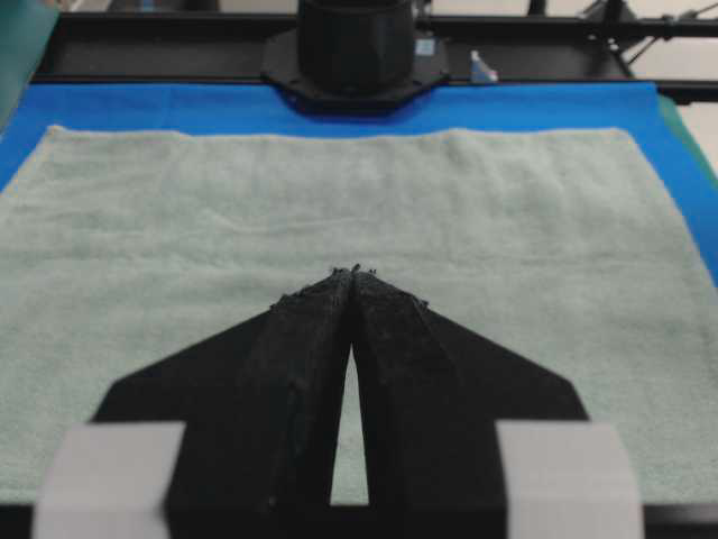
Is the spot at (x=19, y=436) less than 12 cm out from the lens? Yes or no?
Yes.
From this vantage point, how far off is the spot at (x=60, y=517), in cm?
The spot at (x=60, y=517) is at a depth of 9.6 cm.
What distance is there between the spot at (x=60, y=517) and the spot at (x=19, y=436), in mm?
The 3D distance between the spot at (x=60, y=517) and the spot at (x=19, y=436) comes to 14 mm.
